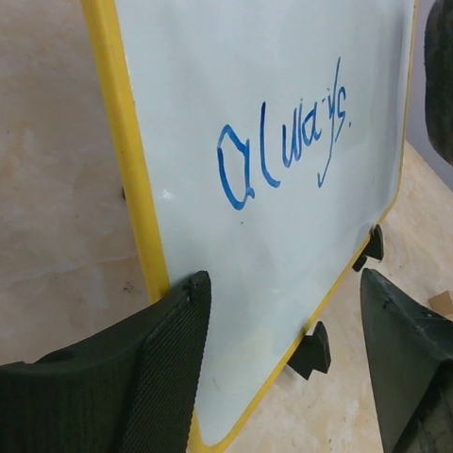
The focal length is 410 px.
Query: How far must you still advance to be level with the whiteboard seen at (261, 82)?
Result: About 2.6 inches.
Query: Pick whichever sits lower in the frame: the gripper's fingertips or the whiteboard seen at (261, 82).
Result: The gripper's fingertips.
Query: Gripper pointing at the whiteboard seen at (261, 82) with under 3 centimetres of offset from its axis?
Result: no
